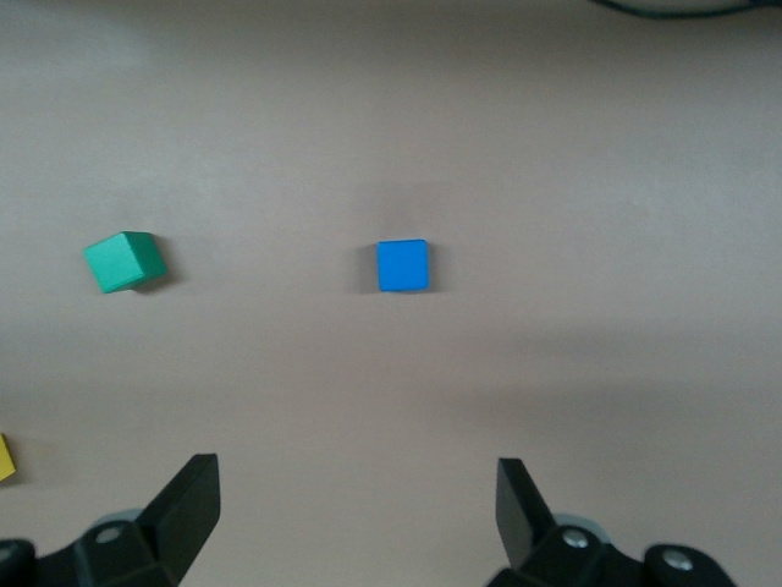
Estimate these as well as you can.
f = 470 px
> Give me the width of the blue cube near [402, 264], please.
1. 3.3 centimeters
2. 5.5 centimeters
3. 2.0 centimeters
2
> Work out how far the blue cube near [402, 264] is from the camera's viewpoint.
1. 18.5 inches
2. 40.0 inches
1
